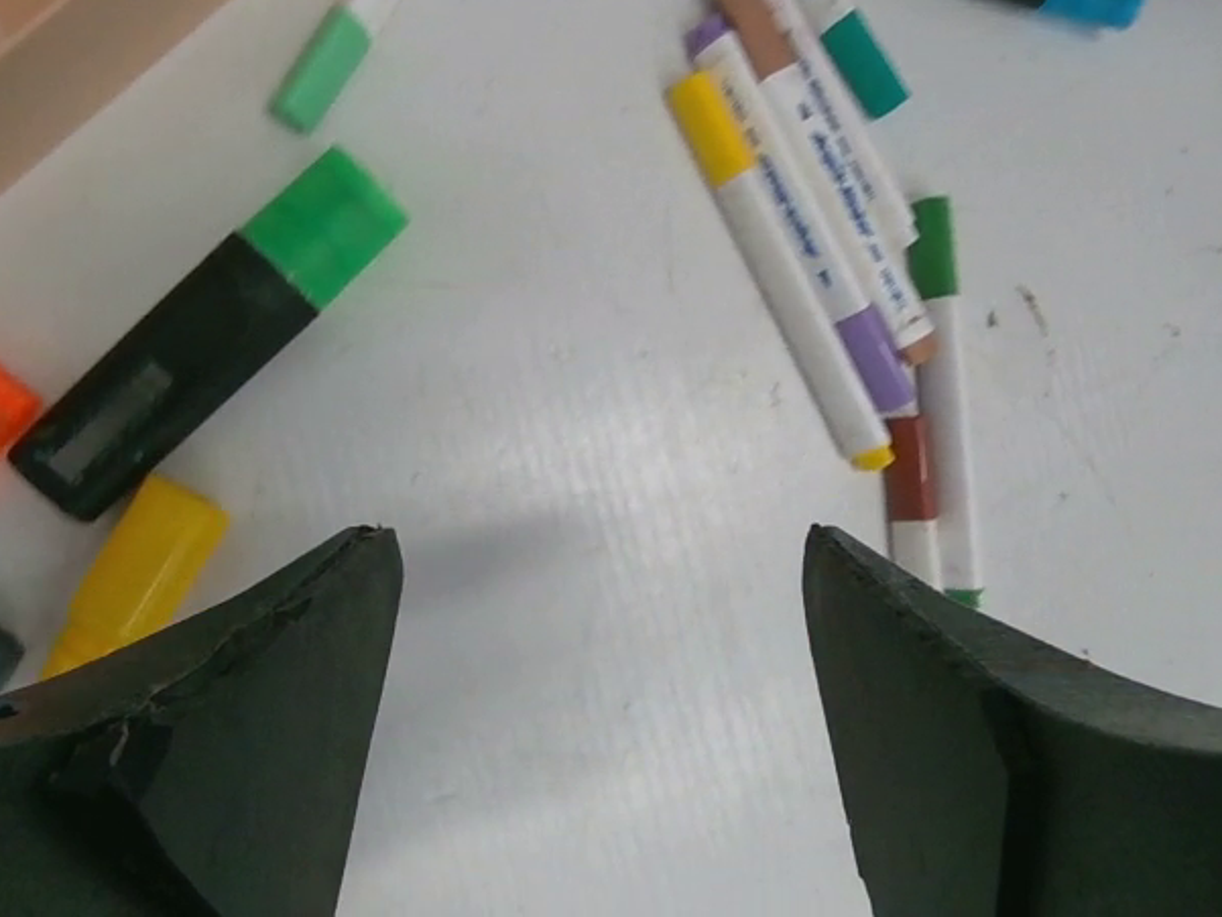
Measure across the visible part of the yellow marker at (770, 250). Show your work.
True size ≈ 12.0 cm
Endpoints: (686, 80), (878, 470)
Size in pixels = √((878 - 686)² + (470 - 80)²) = 435 px
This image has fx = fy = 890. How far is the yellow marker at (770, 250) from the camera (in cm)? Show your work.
Distance from the camera = focal length · true size / size in pixels = 890 · 12.0 / 435 = 24.6 cm
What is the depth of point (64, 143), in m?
0.20
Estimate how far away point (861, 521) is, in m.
0.25
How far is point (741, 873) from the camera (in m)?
0.24
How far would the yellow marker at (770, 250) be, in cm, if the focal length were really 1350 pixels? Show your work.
Distance from the camera = focal length · true size / size in pixels = 1350 · 12.0 / 435 = 37.2 cm
